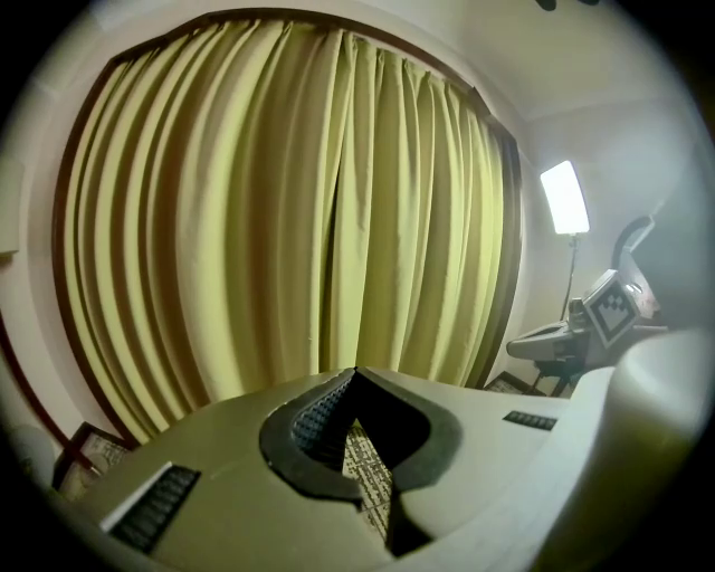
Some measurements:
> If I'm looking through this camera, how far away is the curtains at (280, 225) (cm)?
49.5 cm
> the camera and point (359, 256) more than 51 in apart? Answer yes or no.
no
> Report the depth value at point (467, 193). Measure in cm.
80.3 cm
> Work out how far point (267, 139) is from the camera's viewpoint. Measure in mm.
444 mm
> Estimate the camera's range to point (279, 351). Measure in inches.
23.0 in
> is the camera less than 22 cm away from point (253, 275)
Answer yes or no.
no
